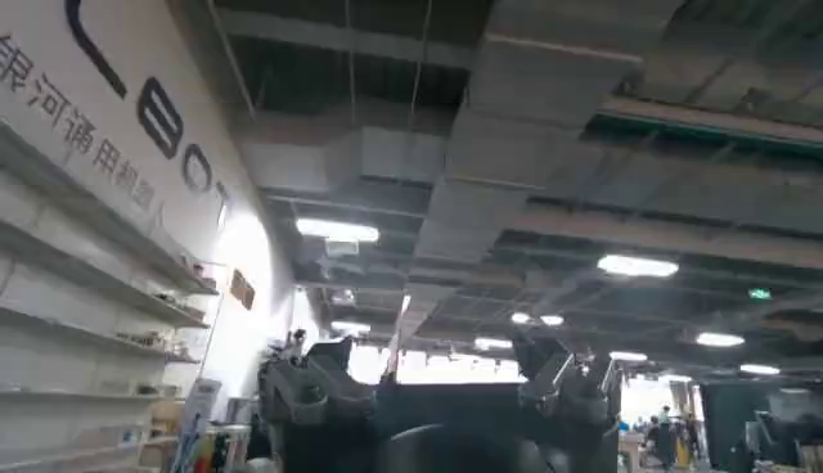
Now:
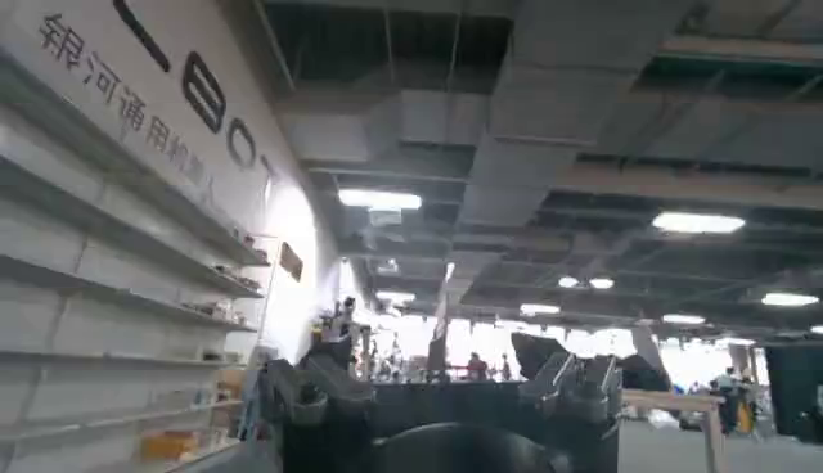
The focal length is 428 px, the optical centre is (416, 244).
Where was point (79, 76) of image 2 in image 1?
[23, 97]
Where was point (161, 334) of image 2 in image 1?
[91, 366]
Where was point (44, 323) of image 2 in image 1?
out of view
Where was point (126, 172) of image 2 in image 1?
[67, 197]
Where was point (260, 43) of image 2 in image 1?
[223, 72]
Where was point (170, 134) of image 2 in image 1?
[120, 158]
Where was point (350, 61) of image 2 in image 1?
[313, 95]
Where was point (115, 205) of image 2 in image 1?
[51, 229]
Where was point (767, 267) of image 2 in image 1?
[699, 310]
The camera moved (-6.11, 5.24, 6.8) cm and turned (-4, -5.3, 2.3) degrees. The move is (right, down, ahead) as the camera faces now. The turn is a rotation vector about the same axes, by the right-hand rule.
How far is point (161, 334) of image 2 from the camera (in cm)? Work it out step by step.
Match in image 1: (91, 366)
Lens distortion: small
With the camera's turn undone = (91, 366) rotated by (4, 5.3, -2.3) degrees = (158, 339)
Disparity in y = 339 - 334 = 5 px, too small to triangulate
Depth: about 278.4 cm
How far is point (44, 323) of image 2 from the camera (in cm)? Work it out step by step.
Match in image 1: out of view, so can't triangulate
Depth: about 191.1 cm
